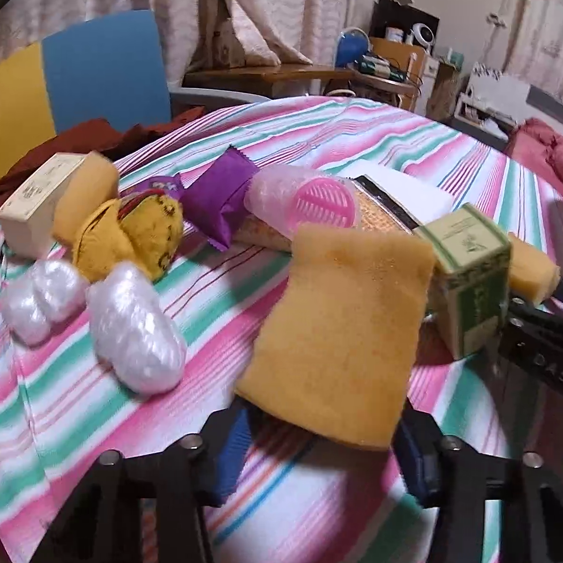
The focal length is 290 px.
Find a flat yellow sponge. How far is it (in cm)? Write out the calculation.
Position in the image: (343, 328)
Edge pixels: (307, 429), (378, 230)
Size in pixels = sqrt((378 - 307)^2 + (429 - 230)^2) = 211 px
Real size: about 7.2 cm
Distance = focal length * real size / size in pixels = 290 * 7.2 / 211 = 9.9 cm
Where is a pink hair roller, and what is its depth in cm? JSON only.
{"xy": [313, 205], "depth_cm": 13.4}
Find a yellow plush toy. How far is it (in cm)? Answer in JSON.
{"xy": [138, 238], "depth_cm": 13.7}
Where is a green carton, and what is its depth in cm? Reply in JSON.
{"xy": [471, 281], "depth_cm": 10.3}
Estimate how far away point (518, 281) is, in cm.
14.9
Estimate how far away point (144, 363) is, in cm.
10.0
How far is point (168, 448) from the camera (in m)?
0.070
